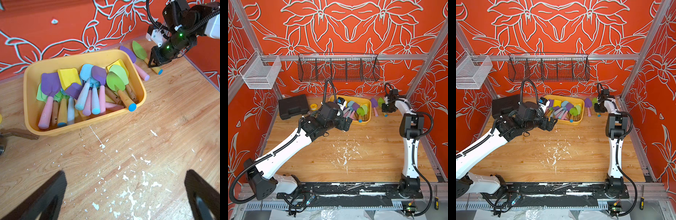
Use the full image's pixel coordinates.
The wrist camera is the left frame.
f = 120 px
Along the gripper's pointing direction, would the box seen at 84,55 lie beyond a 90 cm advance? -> no
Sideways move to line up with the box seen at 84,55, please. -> left by 15 cm
